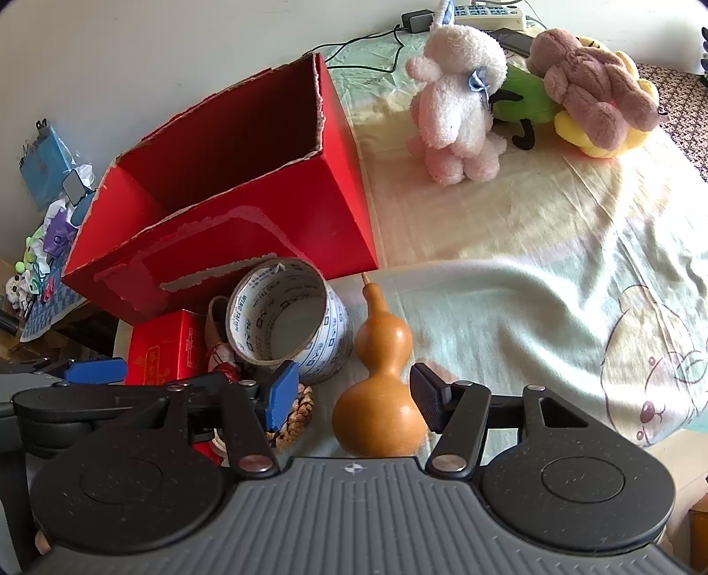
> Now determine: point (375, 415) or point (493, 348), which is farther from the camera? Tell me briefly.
I'd go with point (493, 348).
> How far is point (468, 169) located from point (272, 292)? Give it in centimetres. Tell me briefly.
My estimate is 20.5 cm.
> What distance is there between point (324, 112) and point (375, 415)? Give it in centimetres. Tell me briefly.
I'd say 19.8 cm.
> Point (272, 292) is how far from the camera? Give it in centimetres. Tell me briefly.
The camera is 27.0 cm from point (272, 292).
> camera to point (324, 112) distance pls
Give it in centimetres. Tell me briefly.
The camera is 20.4 cm from point (324, 112).
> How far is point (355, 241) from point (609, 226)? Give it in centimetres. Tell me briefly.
approx 23.1 cm
